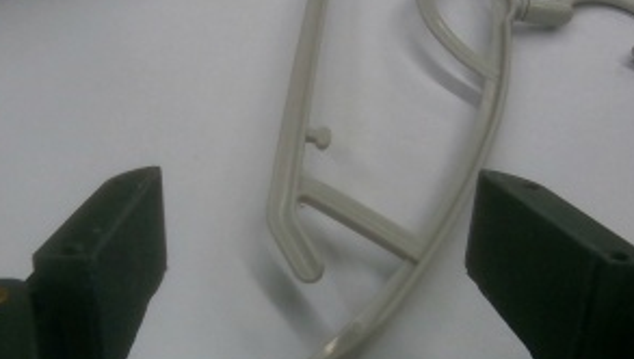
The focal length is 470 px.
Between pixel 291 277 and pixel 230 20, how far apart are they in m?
0.169

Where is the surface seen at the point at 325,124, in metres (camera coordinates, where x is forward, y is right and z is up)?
(0.227, 0.004, 0.027)

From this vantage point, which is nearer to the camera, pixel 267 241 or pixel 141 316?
pixel 141 316

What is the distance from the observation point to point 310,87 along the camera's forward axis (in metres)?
0.240

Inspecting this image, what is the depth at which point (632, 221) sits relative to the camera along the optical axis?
19.6 centimetres

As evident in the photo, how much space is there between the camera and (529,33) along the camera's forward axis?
0.868 feet

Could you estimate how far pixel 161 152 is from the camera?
0.218m

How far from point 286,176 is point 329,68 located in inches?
2.95

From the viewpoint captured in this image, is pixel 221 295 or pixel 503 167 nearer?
pixel 221 295

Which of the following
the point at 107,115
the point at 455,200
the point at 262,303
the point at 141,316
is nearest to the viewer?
the point at 141,316

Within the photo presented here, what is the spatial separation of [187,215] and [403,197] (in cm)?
9.2

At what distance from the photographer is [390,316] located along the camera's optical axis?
6.74 inches

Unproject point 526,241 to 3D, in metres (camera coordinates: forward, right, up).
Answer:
(0.086, 0.036, -0.011)

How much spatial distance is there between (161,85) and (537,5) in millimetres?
203

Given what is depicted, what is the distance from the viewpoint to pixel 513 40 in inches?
10.31

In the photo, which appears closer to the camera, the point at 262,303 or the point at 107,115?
the point at 262,303

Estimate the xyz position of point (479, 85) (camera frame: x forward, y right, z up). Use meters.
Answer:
(0.242, 0.080, 0.047)

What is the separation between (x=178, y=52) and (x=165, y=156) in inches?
2.97

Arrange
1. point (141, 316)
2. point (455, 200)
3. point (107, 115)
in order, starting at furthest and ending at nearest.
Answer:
point (107, 115) → point (455, 200) → point (141, 316)

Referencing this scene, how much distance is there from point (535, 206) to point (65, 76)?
0.250m

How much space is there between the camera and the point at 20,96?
0.240 metres

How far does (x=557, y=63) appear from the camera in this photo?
9.85 inches

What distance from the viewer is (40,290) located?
6.5 cm
